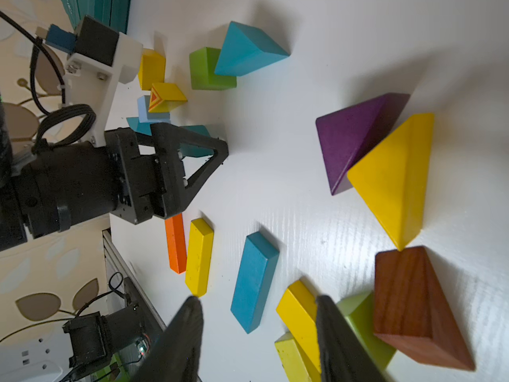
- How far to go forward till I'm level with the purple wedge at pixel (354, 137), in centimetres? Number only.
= 5.8
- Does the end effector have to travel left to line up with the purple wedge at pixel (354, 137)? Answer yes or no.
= No.
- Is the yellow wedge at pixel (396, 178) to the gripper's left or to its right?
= right
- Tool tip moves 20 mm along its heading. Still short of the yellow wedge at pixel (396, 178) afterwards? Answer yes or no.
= Yes.
